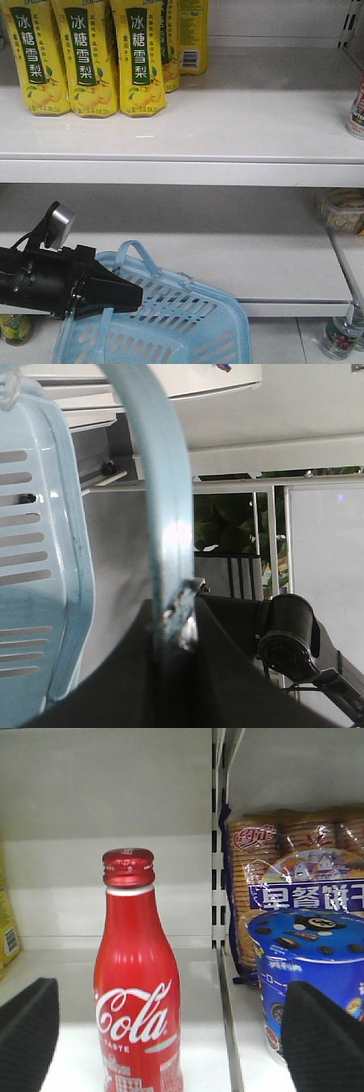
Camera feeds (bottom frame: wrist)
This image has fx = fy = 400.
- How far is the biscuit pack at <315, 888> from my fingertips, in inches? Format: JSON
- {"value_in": 12.6}
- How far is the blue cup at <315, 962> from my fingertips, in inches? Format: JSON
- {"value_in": 6.5}
